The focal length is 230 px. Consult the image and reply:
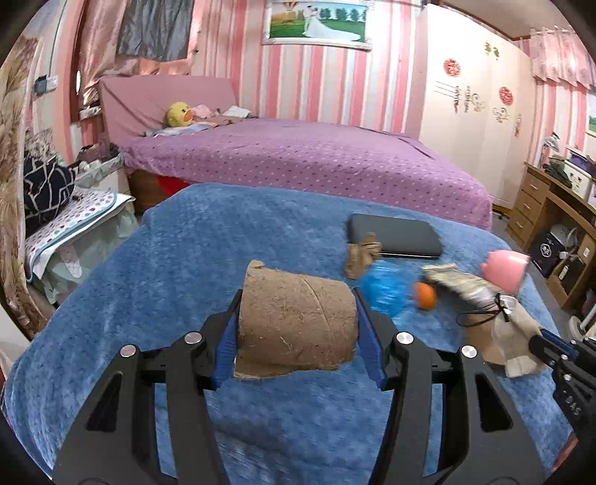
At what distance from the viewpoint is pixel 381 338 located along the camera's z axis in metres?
0.08

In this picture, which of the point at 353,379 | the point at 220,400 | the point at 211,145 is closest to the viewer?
the point at 220,400

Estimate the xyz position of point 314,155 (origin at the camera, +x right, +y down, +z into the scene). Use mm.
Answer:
(72, -345, 928)

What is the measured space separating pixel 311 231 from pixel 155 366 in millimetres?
292

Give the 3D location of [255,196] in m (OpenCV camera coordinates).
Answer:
(-0.077, -0.074, 0.409)

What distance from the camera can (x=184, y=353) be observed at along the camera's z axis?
6.4cm

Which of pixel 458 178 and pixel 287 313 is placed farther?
pixel 458 178

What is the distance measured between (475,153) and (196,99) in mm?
2913

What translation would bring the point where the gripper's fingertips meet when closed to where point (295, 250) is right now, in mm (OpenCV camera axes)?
(-3, -18, 173)

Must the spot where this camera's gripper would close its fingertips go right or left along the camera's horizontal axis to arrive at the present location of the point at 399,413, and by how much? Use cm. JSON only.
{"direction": "right", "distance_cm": 2.7}

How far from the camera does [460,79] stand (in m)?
1.43

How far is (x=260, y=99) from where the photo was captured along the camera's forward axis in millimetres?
2525

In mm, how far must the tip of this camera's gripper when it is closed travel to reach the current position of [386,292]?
94

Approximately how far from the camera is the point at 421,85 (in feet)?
5.65

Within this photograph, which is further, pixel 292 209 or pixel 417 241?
pixel 292 209

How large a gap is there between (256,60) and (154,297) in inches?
121.11

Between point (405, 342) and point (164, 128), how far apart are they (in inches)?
78.47

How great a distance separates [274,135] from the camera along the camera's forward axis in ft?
4.08

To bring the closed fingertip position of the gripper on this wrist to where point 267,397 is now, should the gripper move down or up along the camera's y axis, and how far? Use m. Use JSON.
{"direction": "down", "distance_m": 0.090}

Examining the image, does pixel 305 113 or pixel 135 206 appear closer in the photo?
pixel 135 206

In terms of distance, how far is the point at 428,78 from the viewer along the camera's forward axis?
1.54 m

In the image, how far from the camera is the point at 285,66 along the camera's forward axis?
224.6 centimetres

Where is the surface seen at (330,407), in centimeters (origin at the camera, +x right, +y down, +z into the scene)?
(2.5, 13.2, 14.2)

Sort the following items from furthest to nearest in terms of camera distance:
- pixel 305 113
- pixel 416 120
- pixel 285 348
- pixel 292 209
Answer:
pixel 305 113 → pixel 416 120 → pixel 292 209 → pixel 285 348

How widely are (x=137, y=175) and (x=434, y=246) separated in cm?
144.5

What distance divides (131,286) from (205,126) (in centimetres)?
174.6

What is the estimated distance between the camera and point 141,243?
279mm
